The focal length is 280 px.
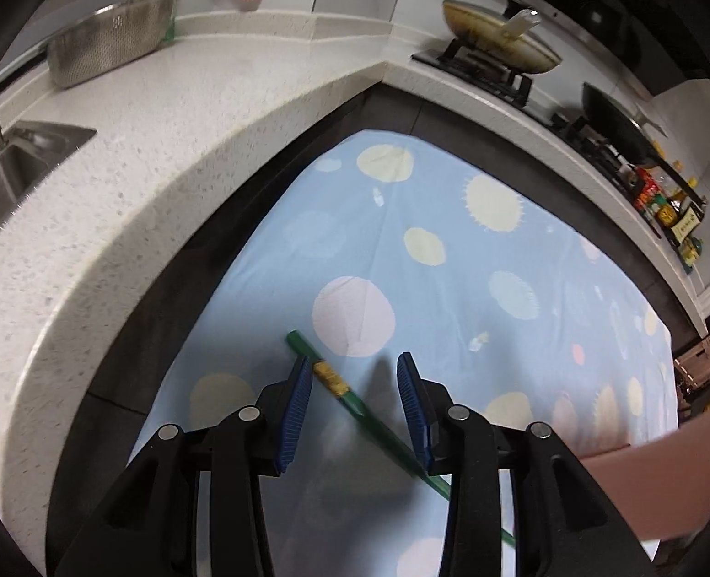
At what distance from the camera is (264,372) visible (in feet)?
0.41

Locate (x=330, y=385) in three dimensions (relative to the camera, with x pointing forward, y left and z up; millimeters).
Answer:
(126, 11, -46)

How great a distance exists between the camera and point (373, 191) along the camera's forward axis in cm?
21.2

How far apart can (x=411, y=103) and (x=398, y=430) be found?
0.46 metres

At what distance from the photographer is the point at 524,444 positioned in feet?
0.21

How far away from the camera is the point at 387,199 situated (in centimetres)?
21.0

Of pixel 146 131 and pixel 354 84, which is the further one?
pixel 354 84

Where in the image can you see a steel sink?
[14,167]

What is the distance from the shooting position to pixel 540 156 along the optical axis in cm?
35.3

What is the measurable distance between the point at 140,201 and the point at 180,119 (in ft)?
0.27

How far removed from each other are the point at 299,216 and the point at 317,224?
14 mm

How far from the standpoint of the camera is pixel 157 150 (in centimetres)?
10.9

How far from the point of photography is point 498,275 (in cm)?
19.7

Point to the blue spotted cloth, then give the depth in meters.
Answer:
(444,263), 0.189 meters

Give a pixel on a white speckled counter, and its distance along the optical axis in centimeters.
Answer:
(147, 172), 9.9 centimeters

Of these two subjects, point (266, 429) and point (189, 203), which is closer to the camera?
point (266, 429)

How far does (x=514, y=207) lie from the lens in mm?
237

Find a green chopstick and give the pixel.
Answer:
(353,396)

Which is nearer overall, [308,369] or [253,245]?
[308,369]

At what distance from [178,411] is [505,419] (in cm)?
17.7

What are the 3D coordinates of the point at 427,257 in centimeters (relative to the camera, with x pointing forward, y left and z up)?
(18.8, -5.0, 2.1)
